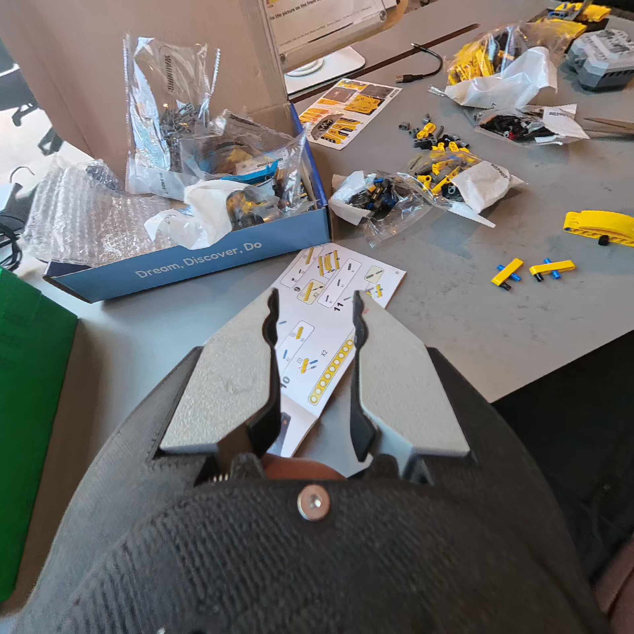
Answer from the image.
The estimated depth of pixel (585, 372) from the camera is 30.2 cm.
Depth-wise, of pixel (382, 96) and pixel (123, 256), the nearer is pixel (123, 256).
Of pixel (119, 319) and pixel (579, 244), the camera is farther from pixel (119, 319).
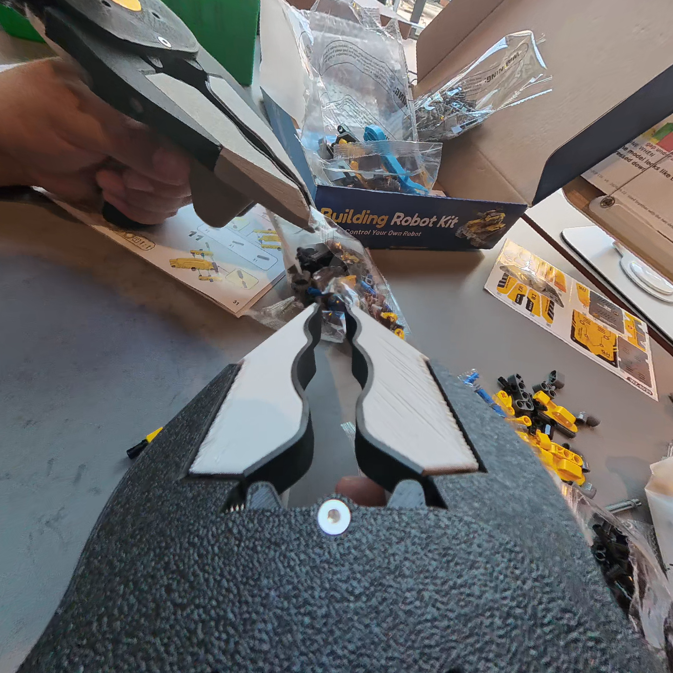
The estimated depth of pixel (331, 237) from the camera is 18.0 cm.
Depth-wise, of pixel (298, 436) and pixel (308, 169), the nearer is pixel (298, 436).
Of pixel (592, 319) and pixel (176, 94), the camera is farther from pixel (592, 319).
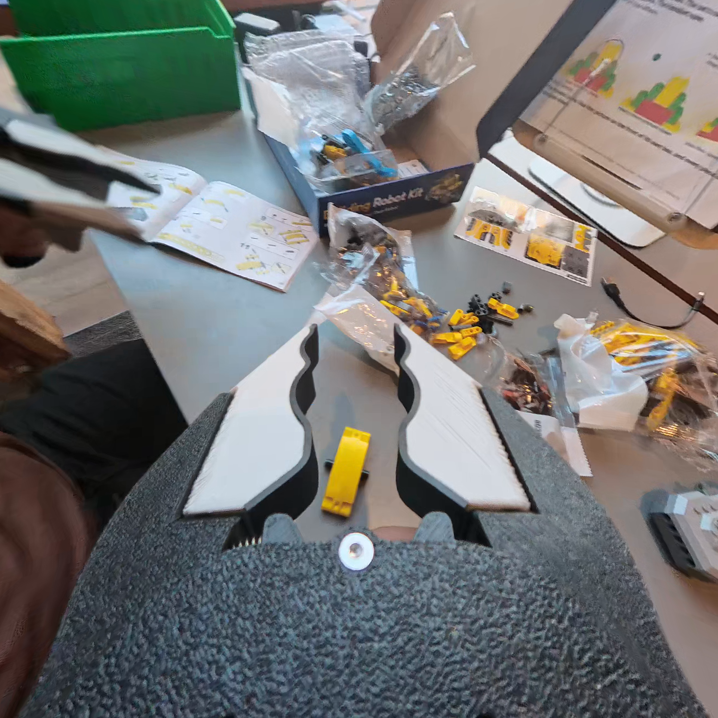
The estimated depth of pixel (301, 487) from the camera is 7.0 cm.
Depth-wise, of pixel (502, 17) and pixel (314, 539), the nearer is pixel (314, 539).
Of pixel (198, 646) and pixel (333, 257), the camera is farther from pixel (333, 257).
